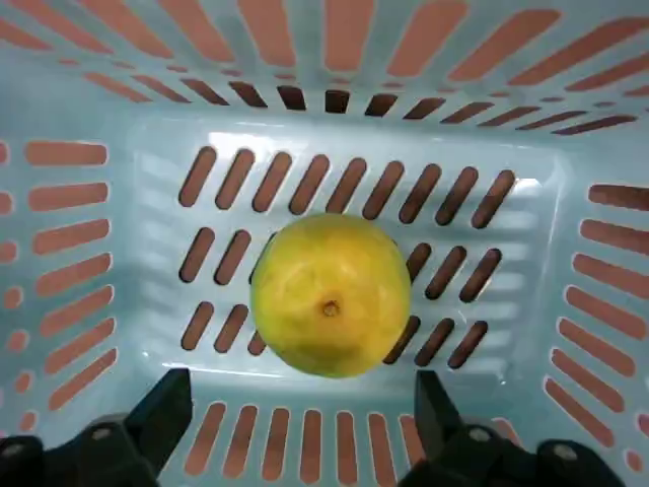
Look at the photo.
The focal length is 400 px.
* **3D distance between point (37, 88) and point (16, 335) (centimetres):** 9.9
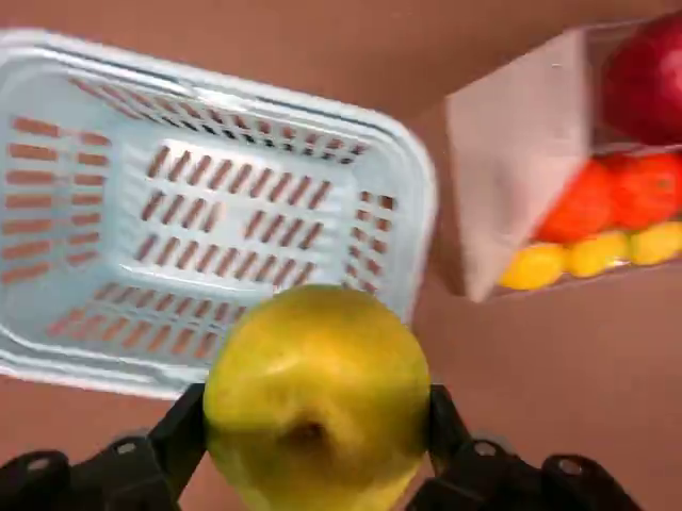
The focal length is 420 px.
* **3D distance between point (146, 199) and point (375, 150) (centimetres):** 27.4
